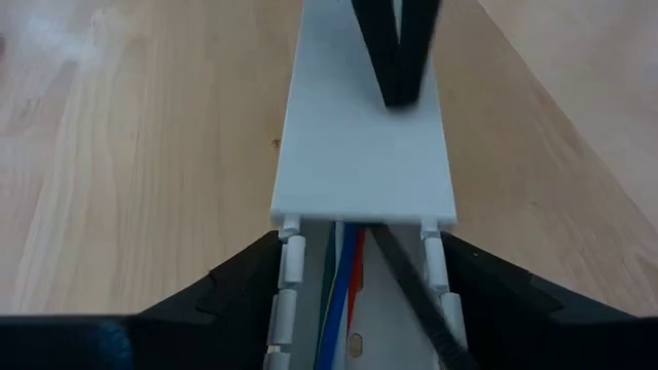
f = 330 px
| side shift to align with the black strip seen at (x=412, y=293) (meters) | right by 0.011 |
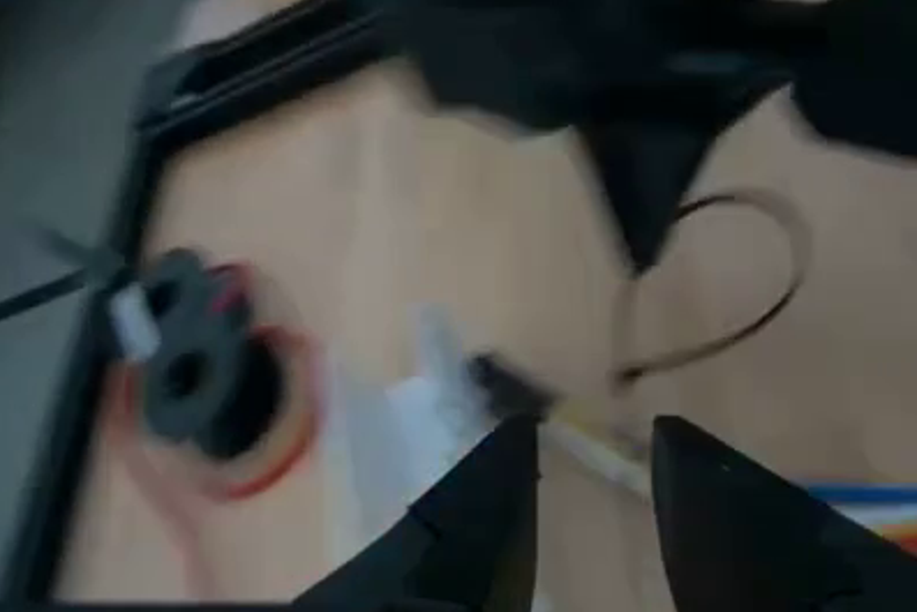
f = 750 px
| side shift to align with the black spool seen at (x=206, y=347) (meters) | left by 0.168 |
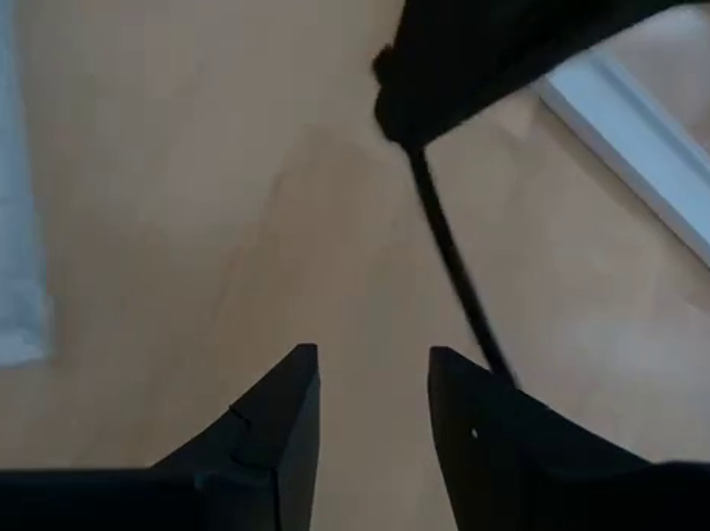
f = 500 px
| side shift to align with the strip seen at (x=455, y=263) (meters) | right by 0.041 |
